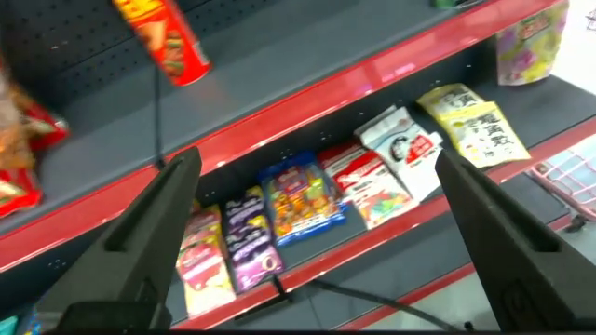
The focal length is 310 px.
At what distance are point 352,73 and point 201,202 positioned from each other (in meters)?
0.63

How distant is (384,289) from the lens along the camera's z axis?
98.6 cm

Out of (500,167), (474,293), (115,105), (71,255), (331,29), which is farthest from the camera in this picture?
(474,293)

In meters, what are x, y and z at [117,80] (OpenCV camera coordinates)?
(-0.346, -0.180, 0.592)

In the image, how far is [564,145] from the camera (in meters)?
0.73

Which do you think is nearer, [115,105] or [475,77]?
[115,105]

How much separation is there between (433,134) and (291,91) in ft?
1.70

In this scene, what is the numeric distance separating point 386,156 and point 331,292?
52.8cm

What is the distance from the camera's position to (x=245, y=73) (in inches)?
17.54

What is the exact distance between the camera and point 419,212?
698 mm

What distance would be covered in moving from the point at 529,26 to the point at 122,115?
3.055 feet

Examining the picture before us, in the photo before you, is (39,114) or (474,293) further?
(474,293)

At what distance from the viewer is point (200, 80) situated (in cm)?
48.1

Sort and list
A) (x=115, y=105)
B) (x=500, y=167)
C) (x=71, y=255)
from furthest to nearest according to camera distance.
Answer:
(x=71, y=255) → (x=500, y=167) → (x=115, y=105)

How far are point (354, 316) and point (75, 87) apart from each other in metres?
0.94

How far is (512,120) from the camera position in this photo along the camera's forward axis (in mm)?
765

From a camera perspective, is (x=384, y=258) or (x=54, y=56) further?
(x=384, y=258)

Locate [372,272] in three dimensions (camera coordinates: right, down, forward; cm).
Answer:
(25.4, 33.1, 102.4)

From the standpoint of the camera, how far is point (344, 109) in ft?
2.70

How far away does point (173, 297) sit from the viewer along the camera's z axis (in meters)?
0.75

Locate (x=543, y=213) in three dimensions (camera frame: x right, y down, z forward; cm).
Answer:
(79.6, 13.0, 98.6)

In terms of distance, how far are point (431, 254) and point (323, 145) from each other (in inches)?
20.59

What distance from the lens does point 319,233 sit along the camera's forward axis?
0.72 meters
